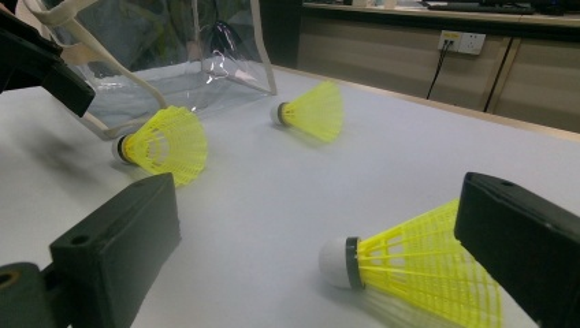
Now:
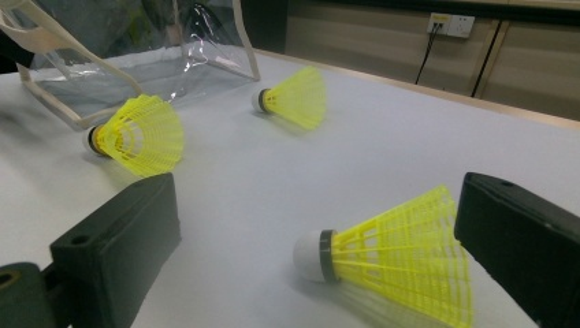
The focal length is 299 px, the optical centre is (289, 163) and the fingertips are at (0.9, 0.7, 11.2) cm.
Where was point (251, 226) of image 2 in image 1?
[274, 233]
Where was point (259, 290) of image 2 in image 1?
[285, 295]
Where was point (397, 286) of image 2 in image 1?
[424, 292]
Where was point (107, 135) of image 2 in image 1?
[136, 144]
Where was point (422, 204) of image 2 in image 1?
[447, 212]
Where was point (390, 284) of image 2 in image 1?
[417, 290]
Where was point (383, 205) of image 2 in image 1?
[405, 215]
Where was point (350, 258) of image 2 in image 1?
[375, 264]
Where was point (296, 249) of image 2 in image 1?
[321, 255]
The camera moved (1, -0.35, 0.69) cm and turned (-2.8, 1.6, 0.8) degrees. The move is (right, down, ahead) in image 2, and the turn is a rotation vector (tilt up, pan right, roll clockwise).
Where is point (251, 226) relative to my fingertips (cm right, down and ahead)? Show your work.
Match in image 1: (274, 233)
Lens distortion: small
Corrected for the turn = (274, 233) rotated by (2.8, -1.6, -0.8) degrees = (267, 218)
Shift in x = 267 - 251 = 16 px
Pixels from centre = 267 - 289 = -22 px
Depth = (focal length * move right - pixels from centre * move ahead) / shift = (299 * 1 - (-22) * 0.69) / 16 = (299 - (-15.18)) / 16 = 314.18 / 16 = 19.6 cm
Right of the camera = (x - centre x) * depth / focal length = (251 - 289) * 19.6 / 299 = -2.5 cm
Down from the camera = (y - centre y) * depth / focal length = (226 - 163) * 19.6 / 299 = 4.1 cm
From the fingertips = (right, down, depth) - fingertips = (-2.5, 4.1, 19.6) - (0.9, 0.7, 11.2) = (-3.4, 3.4, 8.4) cm
If I closed now, would that point be between the fingertips? no
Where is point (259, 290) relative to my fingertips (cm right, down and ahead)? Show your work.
Match in image 1: (285, 295)
Lens distortion: small
Corrected for the turn = (285, 295) rotated by (2.8, -1.6, -0.8) degrees = (279, 278)
Shift in x = 279 - 259 = 20 px
Pixels from centre = 279 - 289 = -10 px
Depth = (focal length * move right - pixels from centre * move ahead) / shift = (299 * 1 - (-10) * 0.69) / 20 = (299 - (-6.9)) / 20 = 305.9 / 20 = 15.3 cm
Right of the camera = (x - centre x) * depth / focal length = (259 - 289) * 15.3 / 299 = -1.5 cm
Down from the camera = (y - centre y) * depth / focal length = (290 - 163) * 15.3 / 299 = 6.5 cm
From the fingertips = (right, down, depth) - fingertips = (-1.5, 6.5, 15.3) - (0.9, 0.7, 11.2) = (-2.4, 5.8, 4.1) cm
If I closed now, would that point be between the fingertips? no
